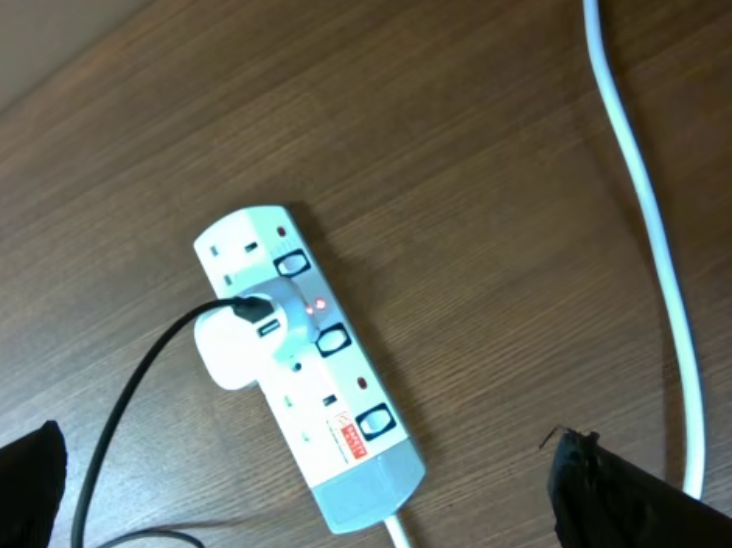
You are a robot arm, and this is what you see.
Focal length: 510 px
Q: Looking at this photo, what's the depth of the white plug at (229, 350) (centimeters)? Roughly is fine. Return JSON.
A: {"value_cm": 28}
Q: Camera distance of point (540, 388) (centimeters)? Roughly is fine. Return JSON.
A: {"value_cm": 31}
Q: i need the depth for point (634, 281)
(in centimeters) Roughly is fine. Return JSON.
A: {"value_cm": 31}
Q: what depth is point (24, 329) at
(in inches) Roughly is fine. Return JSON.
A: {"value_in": 14}
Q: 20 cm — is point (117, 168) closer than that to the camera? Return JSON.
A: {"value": false}
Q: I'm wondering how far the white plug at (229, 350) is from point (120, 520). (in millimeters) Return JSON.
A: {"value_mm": 163}
